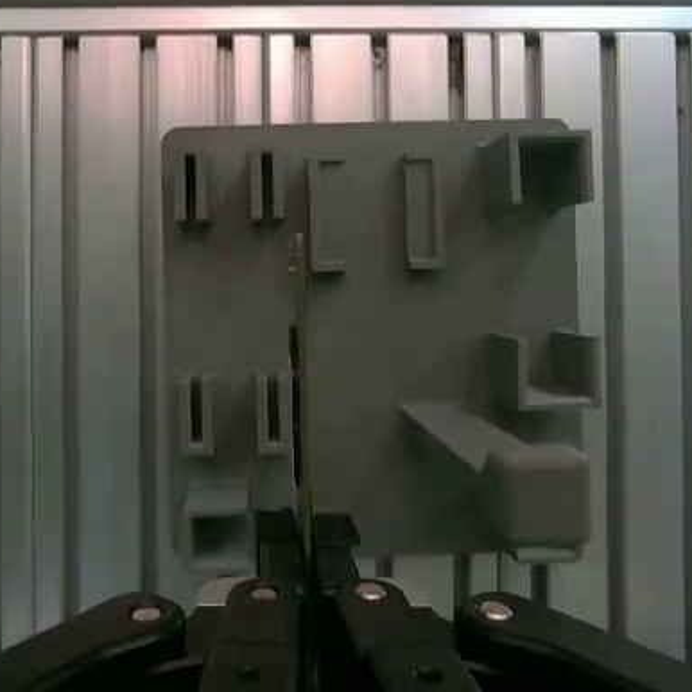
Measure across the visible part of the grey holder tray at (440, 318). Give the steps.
Physical size ≈ 21.3 cm
Edges: (378, 125), (388, 554)
Apparent size = √((388 - 378)² + (554 - 125)²) = 429 px
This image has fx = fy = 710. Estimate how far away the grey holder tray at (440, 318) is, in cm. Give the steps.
Distance = focal length × physical size / apparent size = 710 × 21.3 / 429 = 35.3 cm
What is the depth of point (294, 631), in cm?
9.7
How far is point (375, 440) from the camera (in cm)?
35.2
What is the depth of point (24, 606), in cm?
35.4
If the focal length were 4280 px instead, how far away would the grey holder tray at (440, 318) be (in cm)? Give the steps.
Distance = focal length × physical size / apparent size = 4280 × 21.3 / 429 = 212.5 cm
